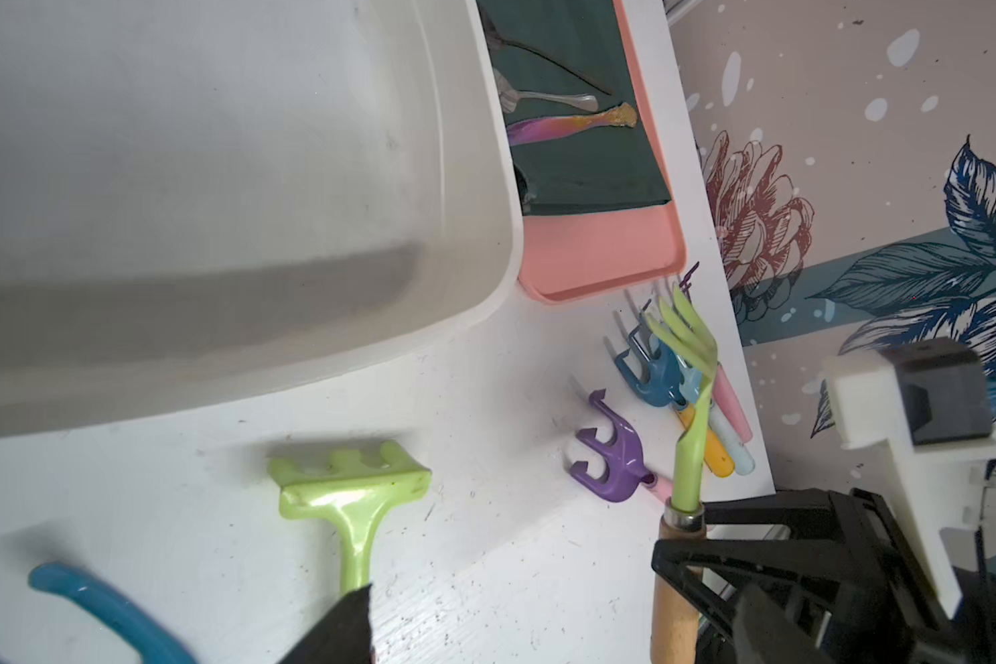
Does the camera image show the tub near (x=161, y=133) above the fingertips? yes
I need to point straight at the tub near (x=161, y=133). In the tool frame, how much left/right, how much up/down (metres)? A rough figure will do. left 0.19 / up 0.08
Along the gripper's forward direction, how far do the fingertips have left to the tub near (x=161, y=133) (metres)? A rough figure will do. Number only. 0.17
